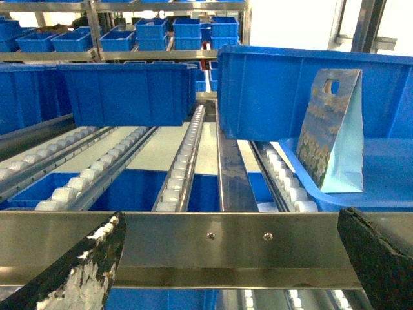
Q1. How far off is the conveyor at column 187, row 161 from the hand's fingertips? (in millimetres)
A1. approximately 374 mm

